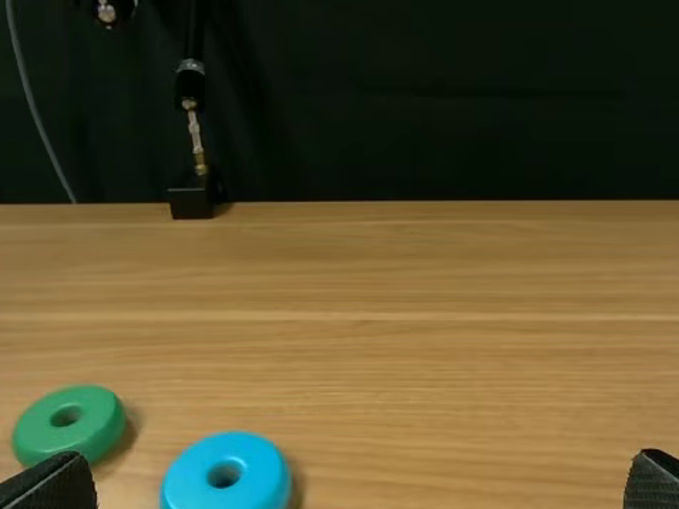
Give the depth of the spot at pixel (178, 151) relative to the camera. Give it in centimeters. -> 72.9 cm
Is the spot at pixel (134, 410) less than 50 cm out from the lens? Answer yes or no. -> yes
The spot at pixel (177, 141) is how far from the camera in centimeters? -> 72.3 cm
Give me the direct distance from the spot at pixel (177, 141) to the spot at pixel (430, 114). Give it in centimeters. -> 32.3 cm
